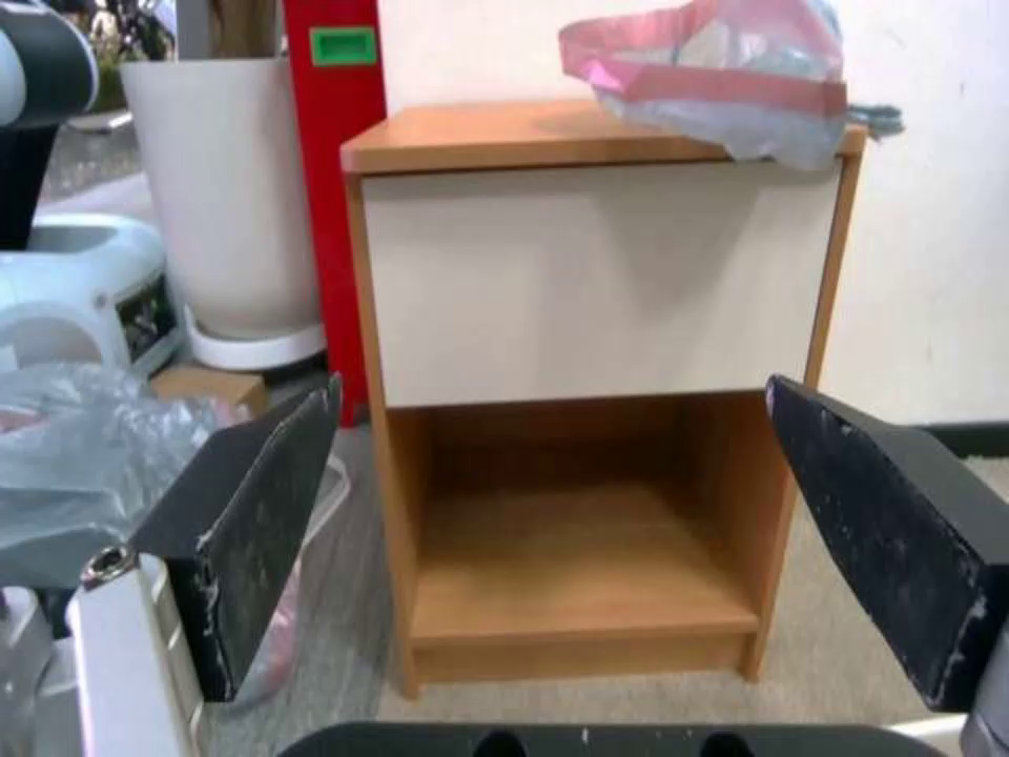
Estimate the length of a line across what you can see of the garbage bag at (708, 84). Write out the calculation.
Actual size ≈ 15.2 cm
Edges: (588, 84), (845, 84)
Apparent size = 845 − 588 = 257 px
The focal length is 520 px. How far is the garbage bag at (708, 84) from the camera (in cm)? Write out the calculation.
Depth = focal length × actual size ÷ apparent size = 520 × 15.2 ÷ 257 = 30.8 cm
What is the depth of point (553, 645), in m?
0.554
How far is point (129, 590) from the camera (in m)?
0.068
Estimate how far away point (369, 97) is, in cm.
79.4
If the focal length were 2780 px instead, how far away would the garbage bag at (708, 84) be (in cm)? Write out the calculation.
Depth = focal length × actual size ÷ apparent size = 2780 × 15.2 ÷ 257 = 164.4 cm
